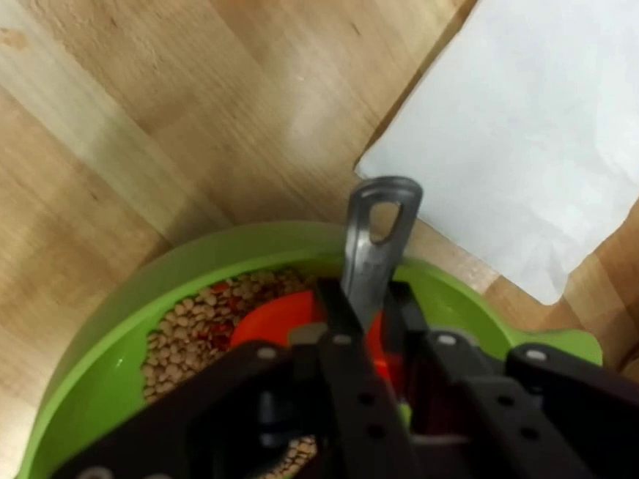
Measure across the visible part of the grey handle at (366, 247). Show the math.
Physical span ~ 1.7 cm
Edge pixels: (346, 241), (401, 259)
Span in the image = sqrt((401 - 346)**2 + (259 - 241)**2) = 58 px
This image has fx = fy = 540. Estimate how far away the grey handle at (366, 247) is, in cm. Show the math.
Depth = focal length * physical span / span in the image = 540 * 1.7 / 58 = 15.8 cm
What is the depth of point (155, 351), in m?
0.243
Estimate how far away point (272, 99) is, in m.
0.226
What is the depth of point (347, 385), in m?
0.103
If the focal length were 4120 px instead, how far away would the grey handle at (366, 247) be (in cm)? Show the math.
Depth = focal length * physical span / span in the image = 4120 * 1.7 / 58 = 120.8 cm
